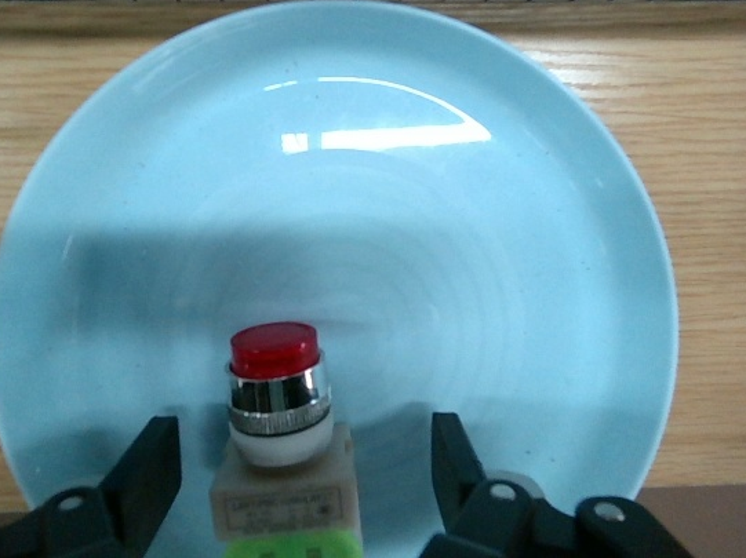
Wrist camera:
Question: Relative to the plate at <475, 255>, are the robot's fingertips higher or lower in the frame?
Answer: lower

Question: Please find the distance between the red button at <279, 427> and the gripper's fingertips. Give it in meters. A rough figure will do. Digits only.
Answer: 0.03

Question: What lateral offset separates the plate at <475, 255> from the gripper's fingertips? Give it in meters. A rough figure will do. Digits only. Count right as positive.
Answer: 0.05

